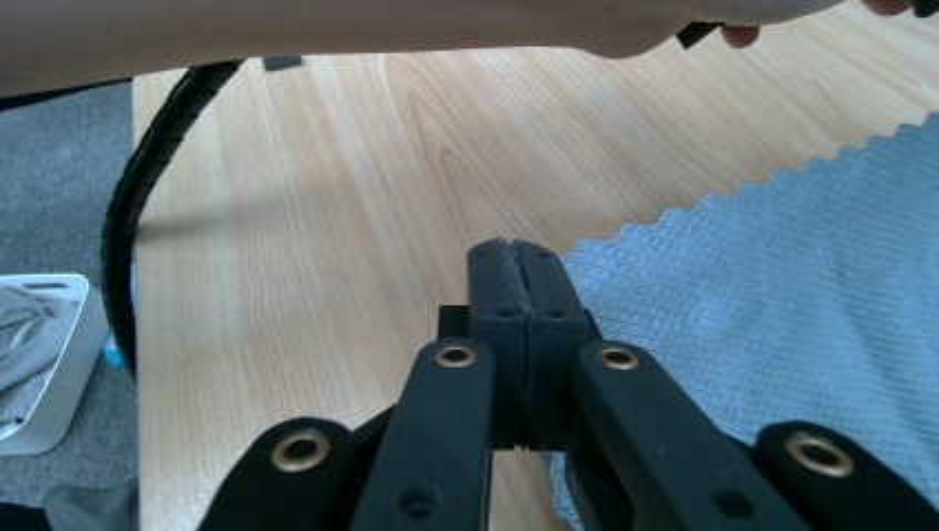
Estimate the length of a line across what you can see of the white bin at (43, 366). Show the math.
Actual span ≈ 30.2 cm
Opposite edges: (55, 273), (55, 445)
Span in pixels = 445 − 273 = 172 px
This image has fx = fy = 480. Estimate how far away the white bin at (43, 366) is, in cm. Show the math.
Depth = focal length × actual span ÷ span in pixels = 480 × 30.2 ÷ 172 = 84.3 cm
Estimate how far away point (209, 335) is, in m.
0.17
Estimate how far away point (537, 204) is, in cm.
21.5
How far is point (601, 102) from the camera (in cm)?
26.3
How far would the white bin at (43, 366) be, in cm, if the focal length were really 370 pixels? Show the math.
Depth = focal length × actual span ÷ span in pixels = 370 × 30.2 ÷ 172 = 65.0 cm
